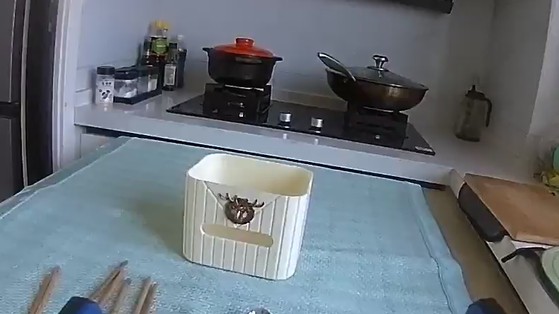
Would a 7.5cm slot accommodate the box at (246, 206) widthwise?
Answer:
no
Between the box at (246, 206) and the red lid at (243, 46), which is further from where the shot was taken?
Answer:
the red lid
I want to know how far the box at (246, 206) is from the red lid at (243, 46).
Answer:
about 88.1cm
